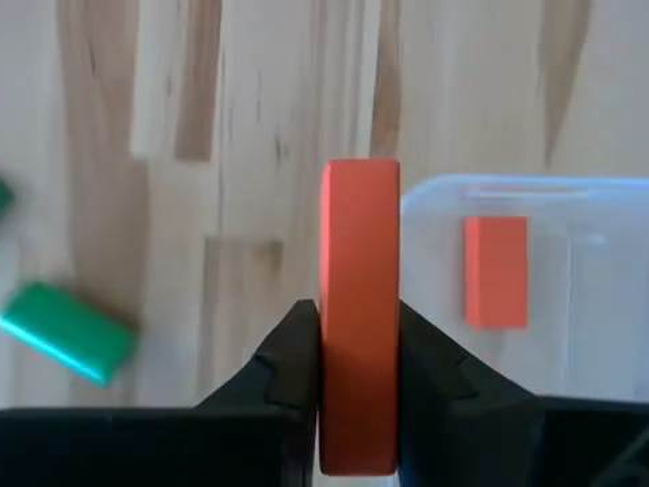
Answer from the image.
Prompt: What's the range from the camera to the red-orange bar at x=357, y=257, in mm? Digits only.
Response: 83

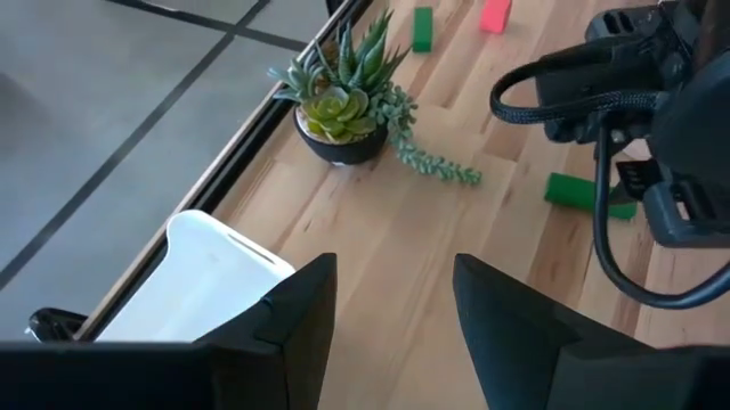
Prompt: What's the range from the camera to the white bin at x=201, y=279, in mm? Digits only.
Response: 356

